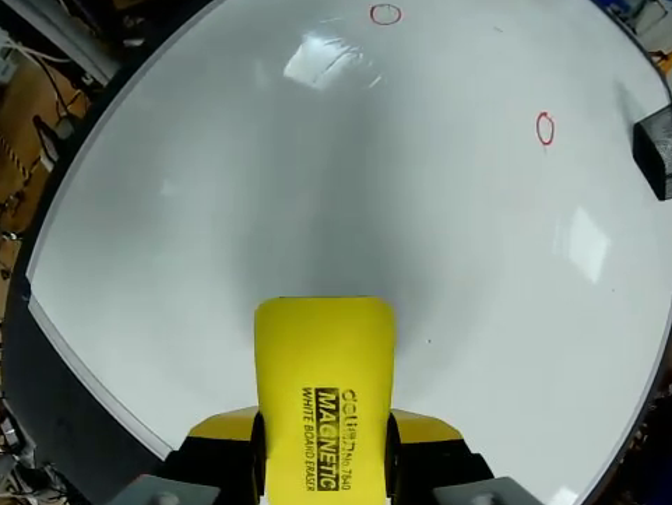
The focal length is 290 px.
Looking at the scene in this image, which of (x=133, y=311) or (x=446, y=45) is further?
(x=446, y=45)

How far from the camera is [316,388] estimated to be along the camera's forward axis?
8.9 centimetres

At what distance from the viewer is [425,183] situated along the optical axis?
0.166 m

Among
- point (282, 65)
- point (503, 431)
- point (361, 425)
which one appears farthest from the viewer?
point (282, 65)

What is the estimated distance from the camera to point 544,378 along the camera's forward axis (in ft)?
0.499

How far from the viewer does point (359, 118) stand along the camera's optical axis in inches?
6.72

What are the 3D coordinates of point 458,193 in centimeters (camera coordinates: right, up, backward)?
(7.4, 3.7, -16.5)

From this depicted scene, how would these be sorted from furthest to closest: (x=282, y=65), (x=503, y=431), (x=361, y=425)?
1. (x=282, y=65)
2. (x=503, y=431)
3. (x=361, y=425)

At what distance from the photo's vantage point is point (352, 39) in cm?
18.0

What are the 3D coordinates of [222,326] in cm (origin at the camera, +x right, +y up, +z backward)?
(-6.5, -4.1, -15.5)

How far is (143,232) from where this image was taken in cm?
16.2

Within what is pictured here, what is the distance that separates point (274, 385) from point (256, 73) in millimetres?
196

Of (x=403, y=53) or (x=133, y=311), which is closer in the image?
(x=133, y=311)

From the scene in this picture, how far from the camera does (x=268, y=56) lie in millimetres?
178

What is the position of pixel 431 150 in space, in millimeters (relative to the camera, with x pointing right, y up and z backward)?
(58, 64, -169)

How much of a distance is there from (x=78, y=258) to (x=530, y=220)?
32.3 cm

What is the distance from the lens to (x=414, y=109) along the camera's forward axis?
172mm

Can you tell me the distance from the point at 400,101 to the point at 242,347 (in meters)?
0.181

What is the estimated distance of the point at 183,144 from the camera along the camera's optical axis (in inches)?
6.66

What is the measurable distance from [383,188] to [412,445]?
0.132 meters

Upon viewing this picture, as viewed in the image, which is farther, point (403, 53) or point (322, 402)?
point (403, 53)

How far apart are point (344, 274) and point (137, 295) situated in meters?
0.133

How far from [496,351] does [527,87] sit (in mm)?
210
